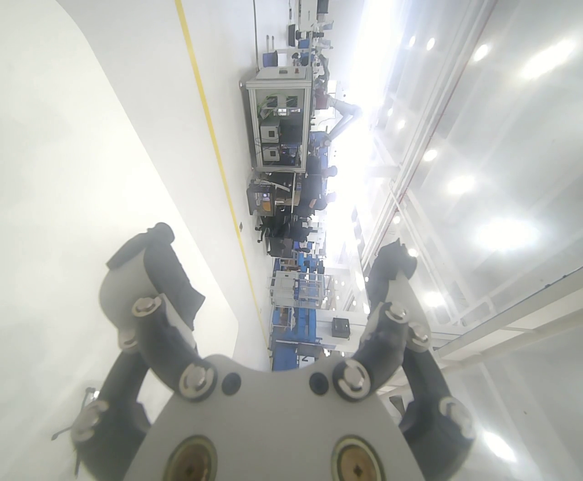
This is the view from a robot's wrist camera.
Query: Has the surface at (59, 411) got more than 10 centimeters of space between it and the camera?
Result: yes
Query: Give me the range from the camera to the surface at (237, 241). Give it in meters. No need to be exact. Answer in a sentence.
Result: Along the camera's viewing axis, the surface at (237, 241) is 2.81 meters out.
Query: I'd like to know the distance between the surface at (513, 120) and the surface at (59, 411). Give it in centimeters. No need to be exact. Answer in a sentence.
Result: The vector from the surface at (513, 120) to the surface at (59, 411) has a length of 580 centimeters.
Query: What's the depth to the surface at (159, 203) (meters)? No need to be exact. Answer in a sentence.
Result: Relative to the camera, the surface at (159, 203) sits at a depth of 0.37 meters.
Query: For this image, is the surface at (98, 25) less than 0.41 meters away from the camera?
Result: no
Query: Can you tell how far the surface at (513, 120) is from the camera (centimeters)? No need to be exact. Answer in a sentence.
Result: Seen from the camera, the surface at (513, 120) lies at a depth of 349 centimeters.
